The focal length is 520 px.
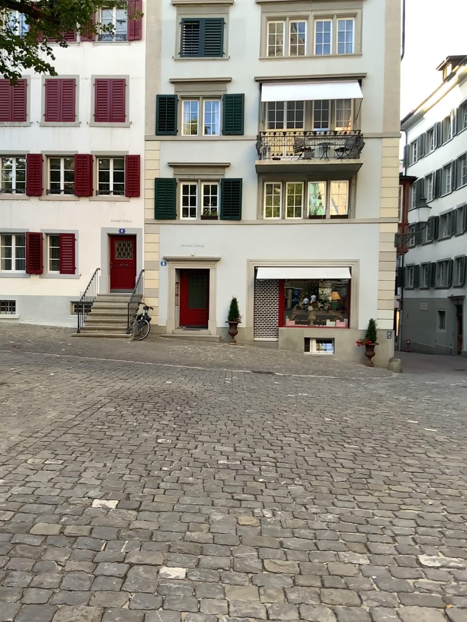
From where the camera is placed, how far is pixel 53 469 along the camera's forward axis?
12.2ft

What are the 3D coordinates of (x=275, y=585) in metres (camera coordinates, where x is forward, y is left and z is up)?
(2.37, -0.19, -1.29)

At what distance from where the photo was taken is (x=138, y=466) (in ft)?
12.8

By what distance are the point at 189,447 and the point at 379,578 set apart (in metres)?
2.26

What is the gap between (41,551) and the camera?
2.59 meters

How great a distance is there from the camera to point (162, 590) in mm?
2289

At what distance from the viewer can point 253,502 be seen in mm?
3355

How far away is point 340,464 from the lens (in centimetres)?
435

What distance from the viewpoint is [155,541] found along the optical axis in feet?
9.02

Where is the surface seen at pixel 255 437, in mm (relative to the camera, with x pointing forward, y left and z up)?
(4957, -218, -1275)

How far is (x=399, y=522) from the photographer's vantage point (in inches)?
126

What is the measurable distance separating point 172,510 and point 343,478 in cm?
146

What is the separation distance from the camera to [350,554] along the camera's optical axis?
275cm

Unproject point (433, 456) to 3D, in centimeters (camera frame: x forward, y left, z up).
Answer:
(473, -183, -140)
